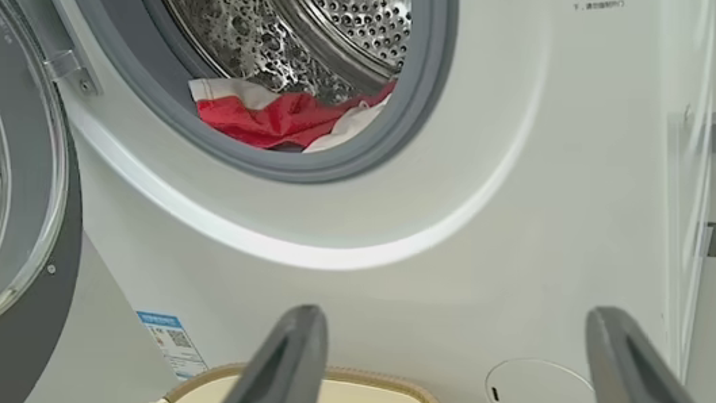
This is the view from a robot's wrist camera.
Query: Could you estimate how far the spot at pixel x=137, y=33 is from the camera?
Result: 589 mm
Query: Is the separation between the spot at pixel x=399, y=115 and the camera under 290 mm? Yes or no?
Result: no
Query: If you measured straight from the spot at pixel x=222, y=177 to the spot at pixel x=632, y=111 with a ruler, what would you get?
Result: 341 mm
